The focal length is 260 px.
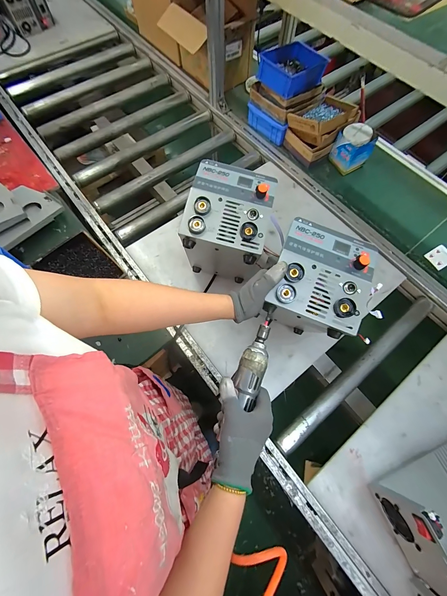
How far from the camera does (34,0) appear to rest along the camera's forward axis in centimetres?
112.0

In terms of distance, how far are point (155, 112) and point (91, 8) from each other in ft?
2.683

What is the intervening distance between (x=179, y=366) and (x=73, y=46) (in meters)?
1.587

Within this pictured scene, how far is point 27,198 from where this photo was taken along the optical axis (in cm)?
76.8

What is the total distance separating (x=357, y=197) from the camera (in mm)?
857

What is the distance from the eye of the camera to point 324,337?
0.686m

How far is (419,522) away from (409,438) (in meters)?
0.209

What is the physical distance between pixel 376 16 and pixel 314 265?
0.567m

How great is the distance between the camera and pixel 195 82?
1106mm

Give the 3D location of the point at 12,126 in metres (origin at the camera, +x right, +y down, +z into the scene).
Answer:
(-0.766, -0.625, 0.941)

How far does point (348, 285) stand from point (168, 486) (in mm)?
375

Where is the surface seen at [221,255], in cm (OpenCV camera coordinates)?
(-0.6, -11.3, 68.1)

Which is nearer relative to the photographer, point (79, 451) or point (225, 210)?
point (79, 451)

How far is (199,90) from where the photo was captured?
1098mm

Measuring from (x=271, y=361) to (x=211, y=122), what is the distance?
98.4cm

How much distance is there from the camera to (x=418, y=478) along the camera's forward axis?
55.5 centimetres

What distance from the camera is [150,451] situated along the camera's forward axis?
10.51 inches

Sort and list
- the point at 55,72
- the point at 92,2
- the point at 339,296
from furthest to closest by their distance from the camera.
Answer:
the point at 92,2
the point at 55,72
the point at 339,296

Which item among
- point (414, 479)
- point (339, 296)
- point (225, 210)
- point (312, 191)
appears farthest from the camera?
point (312, 191)

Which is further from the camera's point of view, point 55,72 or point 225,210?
point 55,72

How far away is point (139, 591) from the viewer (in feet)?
0.615

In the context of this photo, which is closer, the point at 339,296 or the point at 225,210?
the point at 339,296

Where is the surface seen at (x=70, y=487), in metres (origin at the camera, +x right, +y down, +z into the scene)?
(-0.108, 0.134, 0.183)
